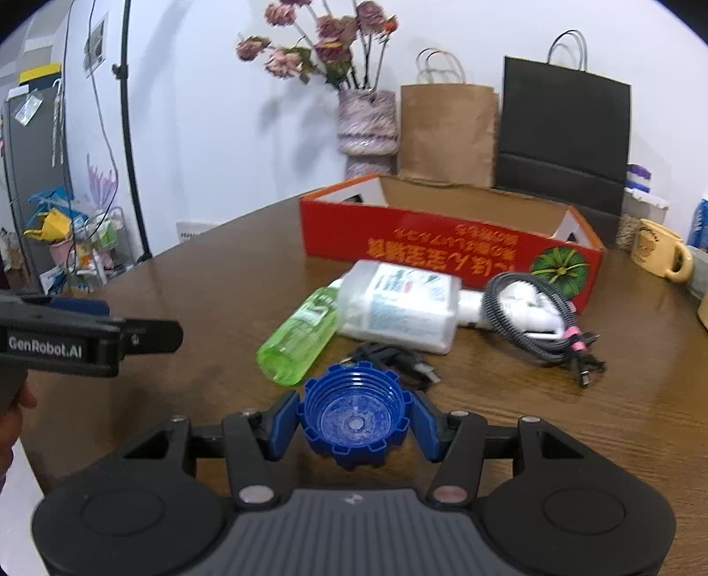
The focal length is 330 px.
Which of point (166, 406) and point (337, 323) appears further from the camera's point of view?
point (337, 323)

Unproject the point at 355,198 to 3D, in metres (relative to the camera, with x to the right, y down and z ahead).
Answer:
(0.000, -0.177, 0.458)

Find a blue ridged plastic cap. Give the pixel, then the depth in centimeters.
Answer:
[352,414], 13.7 centimeters

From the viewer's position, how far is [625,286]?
13.16 inches

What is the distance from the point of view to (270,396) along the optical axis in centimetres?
19.9

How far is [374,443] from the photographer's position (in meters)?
0.119

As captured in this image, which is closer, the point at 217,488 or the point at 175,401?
the point at 217,488

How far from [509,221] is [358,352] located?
38.6cm

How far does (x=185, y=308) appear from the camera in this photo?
0.293 meters

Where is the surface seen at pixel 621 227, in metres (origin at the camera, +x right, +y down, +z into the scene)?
(0.500, -0.174, 0.450)

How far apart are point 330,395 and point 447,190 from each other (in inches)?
17.50

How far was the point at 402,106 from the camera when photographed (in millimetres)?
595

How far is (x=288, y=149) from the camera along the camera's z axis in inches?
32.12

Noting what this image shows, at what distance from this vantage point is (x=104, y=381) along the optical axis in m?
0.202

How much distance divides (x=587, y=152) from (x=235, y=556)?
65.6cm

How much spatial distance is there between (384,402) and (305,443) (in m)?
0.059

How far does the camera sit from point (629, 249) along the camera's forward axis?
0.456 meters

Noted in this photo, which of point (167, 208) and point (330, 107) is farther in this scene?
point (167, 208)

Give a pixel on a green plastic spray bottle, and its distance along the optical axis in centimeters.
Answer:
(301, 339), 20.4 centimeters
